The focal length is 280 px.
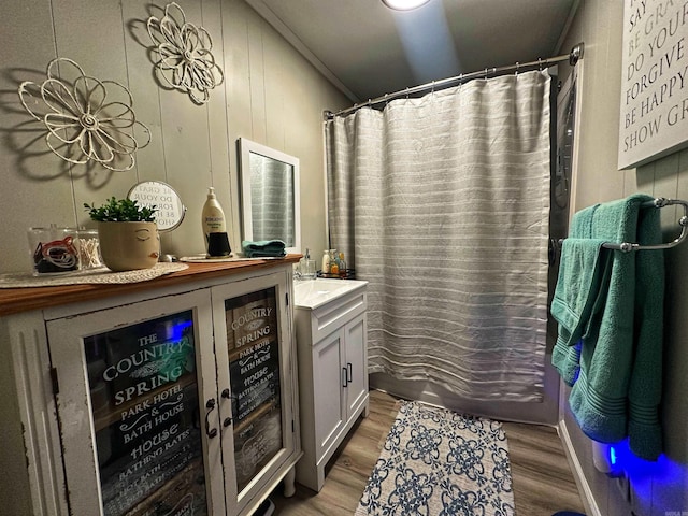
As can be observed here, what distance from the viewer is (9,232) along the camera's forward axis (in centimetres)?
75

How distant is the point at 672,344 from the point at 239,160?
1.68m

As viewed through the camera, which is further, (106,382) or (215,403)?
(215,403)

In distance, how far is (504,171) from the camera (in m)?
1.57

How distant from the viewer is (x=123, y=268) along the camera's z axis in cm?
75

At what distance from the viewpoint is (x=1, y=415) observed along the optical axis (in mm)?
541

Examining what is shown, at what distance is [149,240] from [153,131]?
21.8 inches

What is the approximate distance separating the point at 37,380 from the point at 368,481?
1346mm

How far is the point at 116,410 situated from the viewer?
70 cm

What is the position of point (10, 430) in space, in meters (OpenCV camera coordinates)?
(-0.63, 0.33, 0.54)

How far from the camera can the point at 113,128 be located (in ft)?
3.16

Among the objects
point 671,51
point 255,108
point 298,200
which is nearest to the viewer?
point 671,51

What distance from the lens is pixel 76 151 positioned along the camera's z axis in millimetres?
886

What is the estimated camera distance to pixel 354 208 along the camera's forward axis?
2072 mm

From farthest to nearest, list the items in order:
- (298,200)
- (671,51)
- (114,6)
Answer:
(298,200) → (114,6) → (671,51)

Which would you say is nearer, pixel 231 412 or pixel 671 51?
pixel 671 51

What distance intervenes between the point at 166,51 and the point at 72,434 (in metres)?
1.30

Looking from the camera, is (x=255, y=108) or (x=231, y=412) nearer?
(x=231, y=412)

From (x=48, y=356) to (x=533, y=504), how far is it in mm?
1777

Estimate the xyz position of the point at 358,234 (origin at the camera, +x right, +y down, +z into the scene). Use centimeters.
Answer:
(10, -16, 200)

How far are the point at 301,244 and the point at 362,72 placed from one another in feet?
4.56

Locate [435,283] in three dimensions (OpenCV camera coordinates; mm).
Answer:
(583, 160, 1794)

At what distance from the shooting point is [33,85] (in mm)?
794
